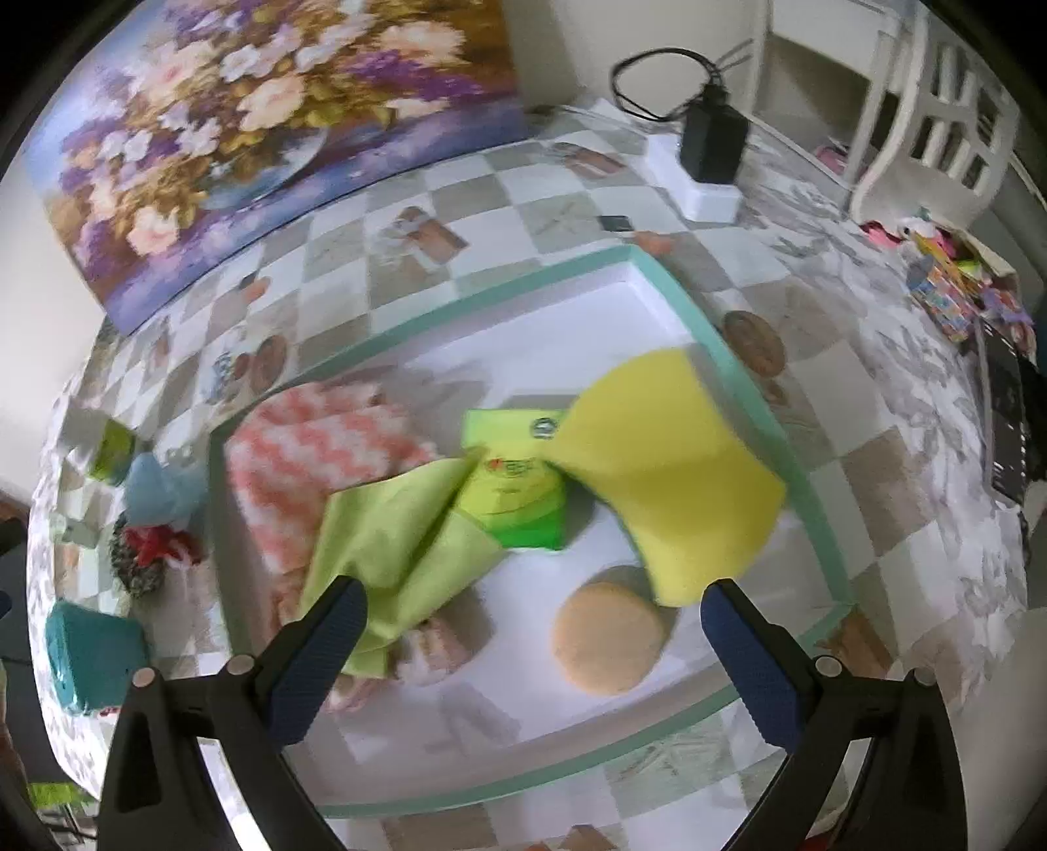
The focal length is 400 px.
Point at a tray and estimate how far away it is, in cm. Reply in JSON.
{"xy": [503, 725], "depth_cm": 15.6}
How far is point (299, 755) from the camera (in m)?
0.153
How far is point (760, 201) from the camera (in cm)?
27.1
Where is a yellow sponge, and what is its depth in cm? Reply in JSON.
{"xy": [645, 438], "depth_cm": 15.7}
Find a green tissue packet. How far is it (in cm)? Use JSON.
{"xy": [514, 495], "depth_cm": 16.7}
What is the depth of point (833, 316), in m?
0.217
